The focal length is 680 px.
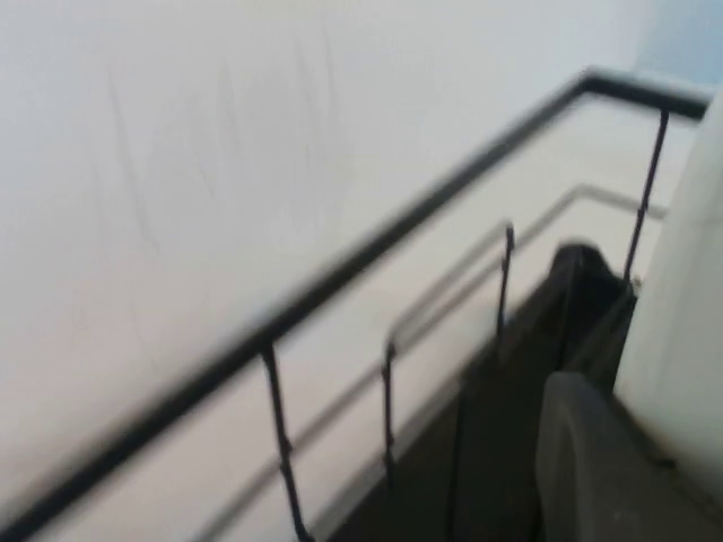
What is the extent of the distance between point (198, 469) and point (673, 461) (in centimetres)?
29.0

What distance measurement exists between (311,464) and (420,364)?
8.8 cm

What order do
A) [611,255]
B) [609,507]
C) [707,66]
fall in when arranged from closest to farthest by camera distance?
[609,507] < [611,255] < [707,66]

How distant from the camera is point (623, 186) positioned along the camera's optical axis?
51.1cm

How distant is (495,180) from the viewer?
538 millimetres

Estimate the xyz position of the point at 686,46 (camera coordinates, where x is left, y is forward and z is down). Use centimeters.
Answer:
(-31.4, 65.4, -22.1)

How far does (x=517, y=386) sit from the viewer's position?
0.358 meters

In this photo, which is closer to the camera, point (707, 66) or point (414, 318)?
point (414, 318)

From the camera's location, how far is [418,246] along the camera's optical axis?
48.0 centimetres

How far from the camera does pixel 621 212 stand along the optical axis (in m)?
0.487

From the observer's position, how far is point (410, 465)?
1.076 ft

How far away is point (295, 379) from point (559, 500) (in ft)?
1.052

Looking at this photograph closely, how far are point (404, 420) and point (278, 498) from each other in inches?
2.99

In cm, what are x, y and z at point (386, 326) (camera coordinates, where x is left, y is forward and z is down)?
(-2.0, 41.8, 2.9)

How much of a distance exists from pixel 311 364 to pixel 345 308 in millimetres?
51

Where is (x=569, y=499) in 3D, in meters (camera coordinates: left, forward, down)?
(-0.024, 0.077, 0.025)

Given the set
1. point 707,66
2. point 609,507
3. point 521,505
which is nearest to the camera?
point 609,507

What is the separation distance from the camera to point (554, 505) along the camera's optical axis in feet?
0.254

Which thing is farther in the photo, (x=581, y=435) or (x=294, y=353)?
(x=294, y=353)

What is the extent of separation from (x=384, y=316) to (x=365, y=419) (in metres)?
0.083

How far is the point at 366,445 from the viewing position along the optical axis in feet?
1.137

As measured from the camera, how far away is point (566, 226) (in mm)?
482
